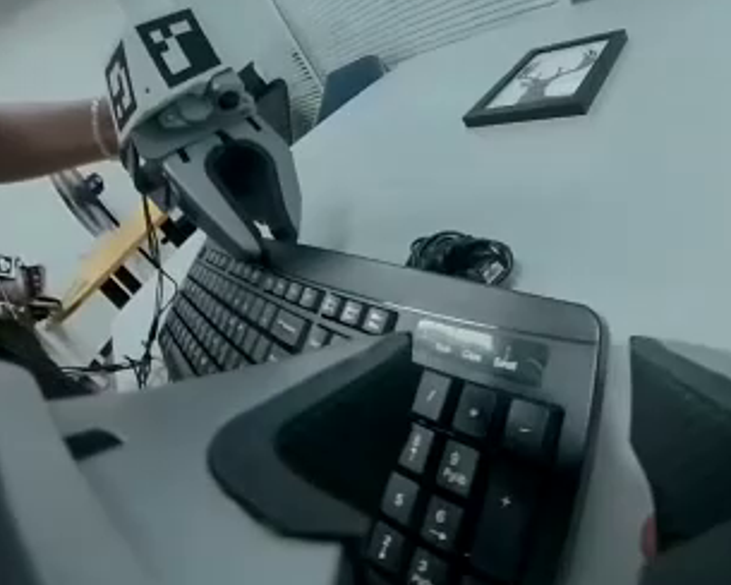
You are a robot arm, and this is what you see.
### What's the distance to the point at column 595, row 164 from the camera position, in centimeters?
The depth is 20.3 centimeters.

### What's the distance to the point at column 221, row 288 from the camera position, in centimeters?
The depth is 26.6 centimeters.

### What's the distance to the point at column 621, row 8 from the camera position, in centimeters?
The depth is 35.3 centimeters.

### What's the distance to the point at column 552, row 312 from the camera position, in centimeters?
The depth is 13.0 centimeters.

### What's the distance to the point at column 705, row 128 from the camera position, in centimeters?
The depth is 14.8 centimeters.

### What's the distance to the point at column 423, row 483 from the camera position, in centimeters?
The depth is 12.6 centimeters.

